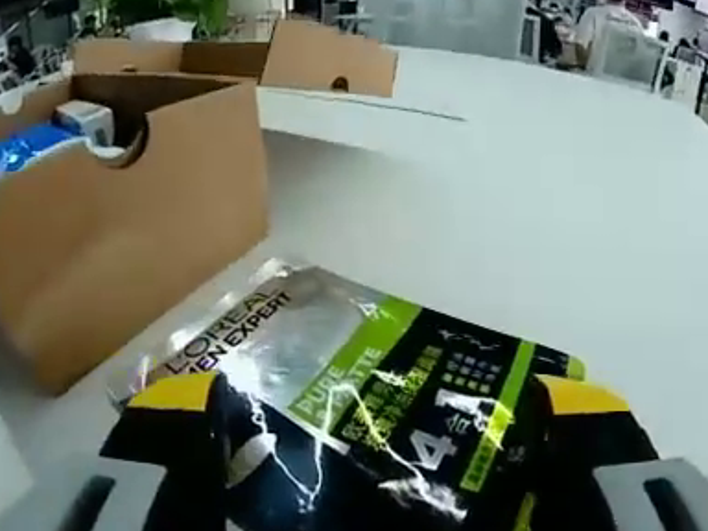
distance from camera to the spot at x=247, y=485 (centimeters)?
10.7cm
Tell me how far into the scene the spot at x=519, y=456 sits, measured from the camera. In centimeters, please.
11.2cm
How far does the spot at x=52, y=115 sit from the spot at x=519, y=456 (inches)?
17.7in
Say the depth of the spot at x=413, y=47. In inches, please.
38.7in
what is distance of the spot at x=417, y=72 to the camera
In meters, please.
0.624m
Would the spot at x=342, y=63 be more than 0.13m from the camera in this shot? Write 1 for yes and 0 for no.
1
